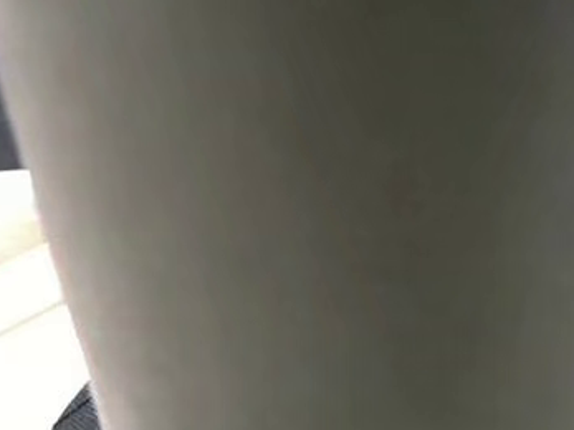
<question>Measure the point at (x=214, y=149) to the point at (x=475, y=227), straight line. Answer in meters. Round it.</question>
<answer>0.02</answer>
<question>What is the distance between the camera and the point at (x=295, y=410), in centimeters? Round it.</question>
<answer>5</answer>
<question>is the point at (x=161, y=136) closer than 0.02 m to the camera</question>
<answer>nope</answer>
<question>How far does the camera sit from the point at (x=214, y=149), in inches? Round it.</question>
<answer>2</answer>
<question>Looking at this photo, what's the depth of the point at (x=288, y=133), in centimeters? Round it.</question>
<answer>4</answer>
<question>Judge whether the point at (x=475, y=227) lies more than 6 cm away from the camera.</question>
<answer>nope</answer>
